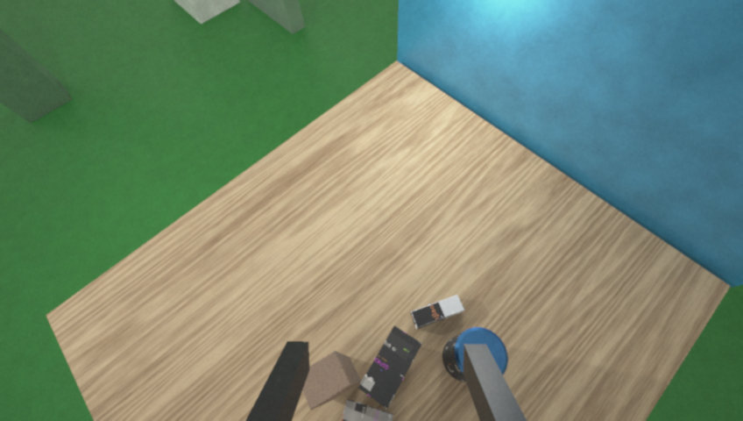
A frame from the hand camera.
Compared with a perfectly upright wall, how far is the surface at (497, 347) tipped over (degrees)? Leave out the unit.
89
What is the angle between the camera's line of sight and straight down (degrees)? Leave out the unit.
26
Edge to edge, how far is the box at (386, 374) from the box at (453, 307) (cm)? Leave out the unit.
3.3
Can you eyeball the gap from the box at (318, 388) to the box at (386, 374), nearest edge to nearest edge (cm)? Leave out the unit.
1.0
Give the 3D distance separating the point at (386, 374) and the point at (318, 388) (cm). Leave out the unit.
8.1
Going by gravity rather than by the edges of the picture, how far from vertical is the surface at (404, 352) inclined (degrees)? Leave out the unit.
90
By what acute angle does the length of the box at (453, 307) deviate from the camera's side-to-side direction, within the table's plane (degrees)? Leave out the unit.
19
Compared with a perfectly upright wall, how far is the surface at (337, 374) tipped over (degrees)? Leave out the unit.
90
